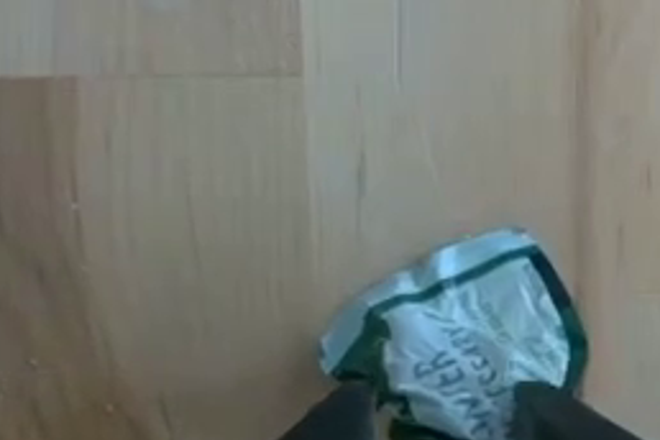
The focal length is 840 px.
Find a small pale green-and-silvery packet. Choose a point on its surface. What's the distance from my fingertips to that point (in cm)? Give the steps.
Where the fingertips would meet: pixel (465, 427), depth: about 10.9 cm
Small pale green-and-silvery packet: pixel (459, 328), depth: about 11.1 cm
Ahead = object depth - fingertip depth = 11.1 - 10.9 = 0.2 cm
Right of the fingertips: about -0.1 cm
Down from the fingertips: about -1.3 cm
Total distance = sqrt(ahead^2 + right^2 + down^2) = sqrt(0.2^2 + (-0.1)^2 + (-1.3)^2) = 1.3 cm
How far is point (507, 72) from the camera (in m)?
0.124
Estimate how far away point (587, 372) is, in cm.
12.4
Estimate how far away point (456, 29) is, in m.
0.123
